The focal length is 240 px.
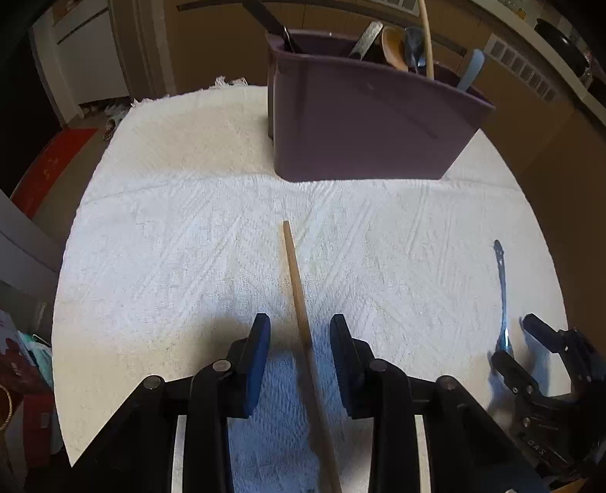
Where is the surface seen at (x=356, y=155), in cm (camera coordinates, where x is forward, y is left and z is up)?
(17.0, -4.1, 7.0)

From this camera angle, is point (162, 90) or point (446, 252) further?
point (162, 90)

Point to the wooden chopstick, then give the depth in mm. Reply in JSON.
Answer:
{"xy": [298, 306], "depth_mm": 144}

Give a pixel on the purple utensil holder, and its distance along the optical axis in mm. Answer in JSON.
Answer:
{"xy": [364, 124], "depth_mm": 143}

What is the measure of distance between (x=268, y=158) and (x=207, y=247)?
9.5 cm

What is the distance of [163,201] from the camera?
0.545 feet

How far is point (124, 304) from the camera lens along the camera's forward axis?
5.02 inches

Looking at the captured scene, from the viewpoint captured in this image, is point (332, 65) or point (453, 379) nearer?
point (453, 379)

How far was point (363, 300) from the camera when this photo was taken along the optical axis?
15.0cm

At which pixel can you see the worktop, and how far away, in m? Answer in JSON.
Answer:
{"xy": [167, 244], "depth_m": 0.151}

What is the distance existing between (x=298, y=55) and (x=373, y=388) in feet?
0.504

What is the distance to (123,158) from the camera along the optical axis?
18.6 cm

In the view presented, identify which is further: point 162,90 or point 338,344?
point 162,90

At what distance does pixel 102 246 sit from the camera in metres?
0.143

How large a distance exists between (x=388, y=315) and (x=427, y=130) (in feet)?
0.469

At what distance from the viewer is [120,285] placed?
0.133 metres

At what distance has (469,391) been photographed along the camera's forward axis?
125 millimetres

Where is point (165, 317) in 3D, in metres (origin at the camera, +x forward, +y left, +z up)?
(0.129, 0.088, -0.044)

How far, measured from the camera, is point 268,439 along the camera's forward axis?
0.104 metres

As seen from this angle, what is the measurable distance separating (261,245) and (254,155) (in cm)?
8.9
